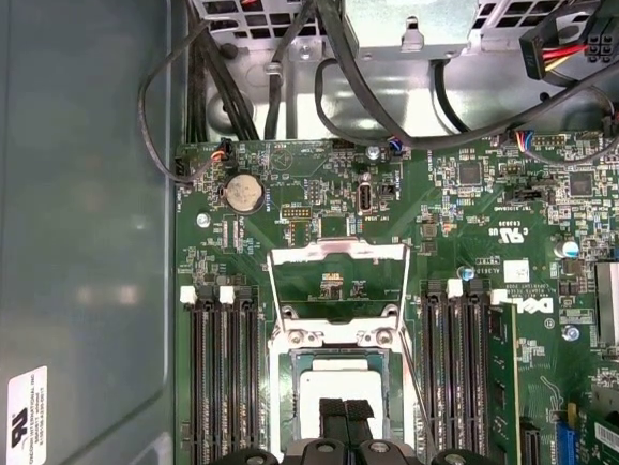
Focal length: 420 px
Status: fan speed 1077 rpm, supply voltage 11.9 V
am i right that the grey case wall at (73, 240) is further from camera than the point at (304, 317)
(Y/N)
N
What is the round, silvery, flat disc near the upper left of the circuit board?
A coin cell battery
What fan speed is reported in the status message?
1077 rpm
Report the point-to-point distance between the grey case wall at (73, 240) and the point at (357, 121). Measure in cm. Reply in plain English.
Estimated: 16.5 cm.
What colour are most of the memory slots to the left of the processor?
Black
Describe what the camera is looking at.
The camera looks down into an open computer case with a large circuit board inside. A processor sits in a socket with its metal frame raised, with rows of memory slots on both sides, and cables run across the top. The dark tips of a gripper reach in from the bottom edge.
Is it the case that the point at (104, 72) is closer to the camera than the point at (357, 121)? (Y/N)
Y
